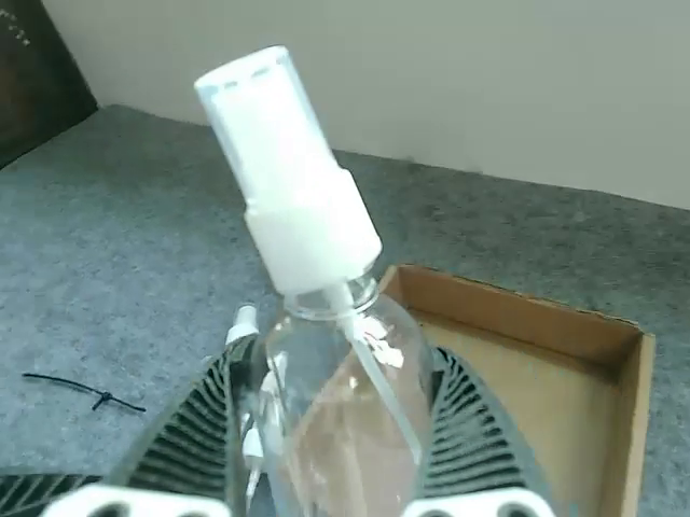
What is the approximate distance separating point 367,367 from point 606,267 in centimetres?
30.2

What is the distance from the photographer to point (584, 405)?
0.272 meters

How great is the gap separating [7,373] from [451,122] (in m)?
0.393

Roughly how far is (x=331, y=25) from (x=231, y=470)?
403 millimetres

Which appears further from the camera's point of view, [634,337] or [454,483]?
[634,337]

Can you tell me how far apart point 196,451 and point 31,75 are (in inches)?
26.00

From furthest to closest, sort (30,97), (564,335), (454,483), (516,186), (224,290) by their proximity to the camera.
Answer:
1. (30,97)
2. (516,186)
3. (224,290)
4. (564,335)
5. (454,483)

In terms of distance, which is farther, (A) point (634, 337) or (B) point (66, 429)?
(B) point (66, 429)

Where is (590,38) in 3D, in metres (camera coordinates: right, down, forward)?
(0.156, -0.148, 0.326)

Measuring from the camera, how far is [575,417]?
0.880ft

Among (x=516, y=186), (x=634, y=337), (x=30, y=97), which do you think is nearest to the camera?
(x=634, y=337)

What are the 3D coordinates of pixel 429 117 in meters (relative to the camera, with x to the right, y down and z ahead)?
(0.063, -0.124, 0.425)

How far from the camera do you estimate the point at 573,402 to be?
0.900ft

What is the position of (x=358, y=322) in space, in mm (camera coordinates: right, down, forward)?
(0, 13, 95)

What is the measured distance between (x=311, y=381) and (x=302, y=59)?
16.15 inches

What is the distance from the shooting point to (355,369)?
0.313 feet

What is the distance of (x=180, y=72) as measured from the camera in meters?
0.535

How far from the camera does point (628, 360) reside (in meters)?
0.270

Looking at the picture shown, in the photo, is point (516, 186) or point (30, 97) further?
point (30, 97)

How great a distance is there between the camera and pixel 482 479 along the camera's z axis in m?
0.079

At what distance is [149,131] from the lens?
57.5cm

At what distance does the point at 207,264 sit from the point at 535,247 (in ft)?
0.851

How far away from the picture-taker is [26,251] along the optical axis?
1.459ft
